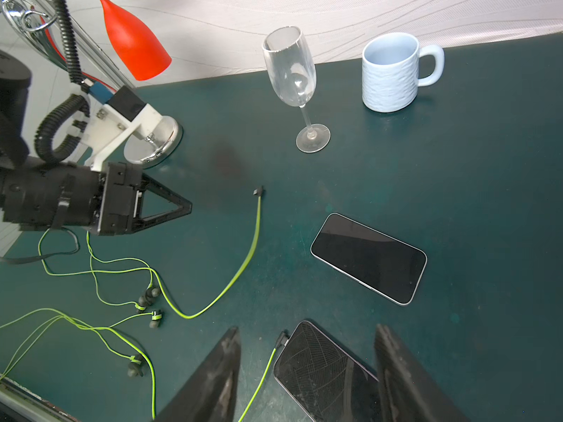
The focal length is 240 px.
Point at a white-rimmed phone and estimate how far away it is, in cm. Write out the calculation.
Location: (377, 260)
Edges: (321, 229), (418, 282)
Apparent size = sqrt((418 - 321)**2 + (282 - 229)**2) = 111 px
True size ~ 14.6 cm
Depth = focal length * true size / apparent size = 240 * 14.6 / 111 = 31.6 cm
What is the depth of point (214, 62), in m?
0.671
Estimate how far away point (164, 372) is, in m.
0.326
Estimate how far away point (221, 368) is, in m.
0.084
